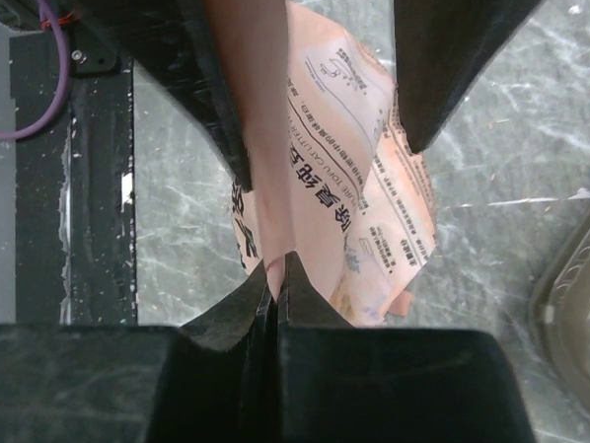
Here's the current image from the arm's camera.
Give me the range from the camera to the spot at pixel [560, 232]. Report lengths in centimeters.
About 34.6 cm
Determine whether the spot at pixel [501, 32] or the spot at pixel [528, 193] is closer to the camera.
The spot at pixel [501, 32]
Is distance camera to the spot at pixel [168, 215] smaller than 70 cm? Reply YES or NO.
YES
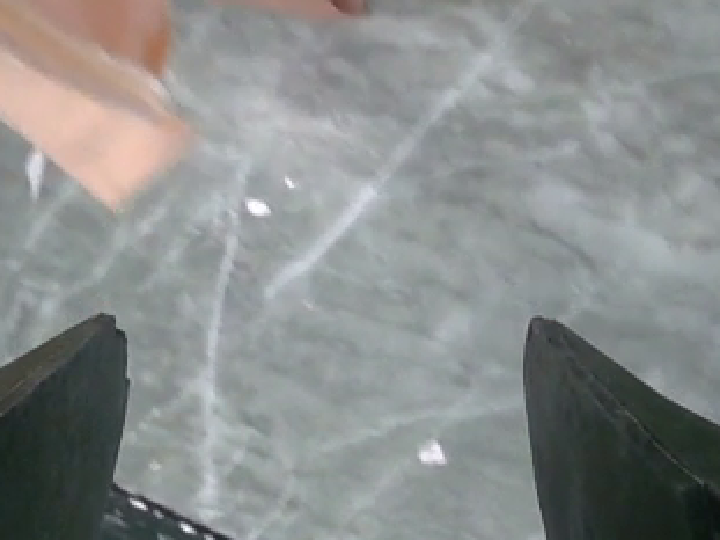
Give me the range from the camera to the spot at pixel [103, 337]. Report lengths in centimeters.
About 13.7 cm
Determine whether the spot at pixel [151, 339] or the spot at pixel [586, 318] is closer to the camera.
The spot at pixel [586, 318]
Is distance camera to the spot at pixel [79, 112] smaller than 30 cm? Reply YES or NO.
YES
